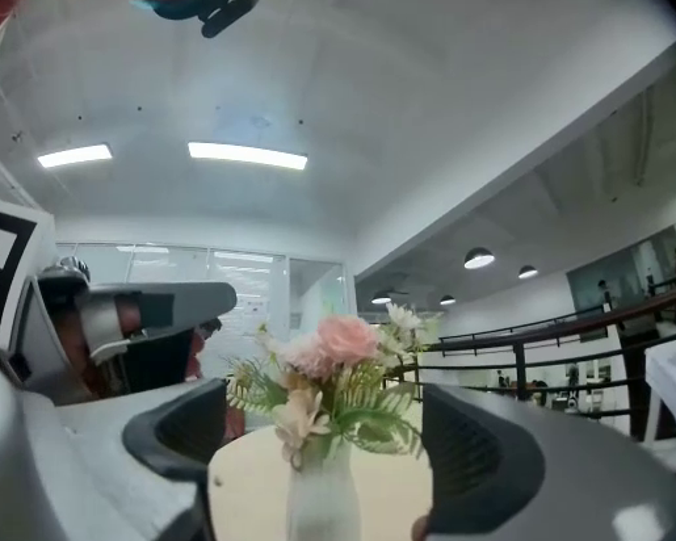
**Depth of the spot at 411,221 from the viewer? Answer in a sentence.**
Its depth is about 227 centimetres.

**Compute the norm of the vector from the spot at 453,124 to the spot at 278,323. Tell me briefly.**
Close to 311 centimetres.

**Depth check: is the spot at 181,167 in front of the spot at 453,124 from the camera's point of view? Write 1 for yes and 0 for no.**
0

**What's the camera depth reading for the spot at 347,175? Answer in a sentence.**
Its depth is about 319 centimetres.

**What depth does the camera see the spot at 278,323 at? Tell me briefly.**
Close to 251 centimetres.

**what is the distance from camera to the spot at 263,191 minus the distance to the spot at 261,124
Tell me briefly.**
Close to 165 centimetres.

